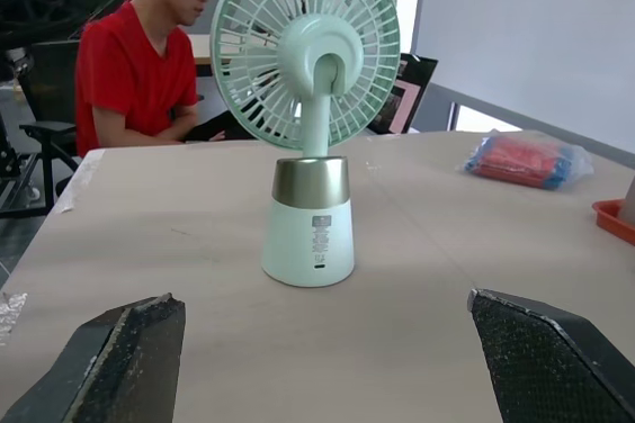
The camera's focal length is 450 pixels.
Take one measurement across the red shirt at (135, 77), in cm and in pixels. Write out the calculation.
True size ≈ 32.2 cm
Opposite edges: (76, 80), (195, 76)
Size in the image = √((195 - 76)² + (80 - 76)²) = 119 px
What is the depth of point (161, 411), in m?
0.082
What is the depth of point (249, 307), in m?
0.333
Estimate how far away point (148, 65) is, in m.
1.082
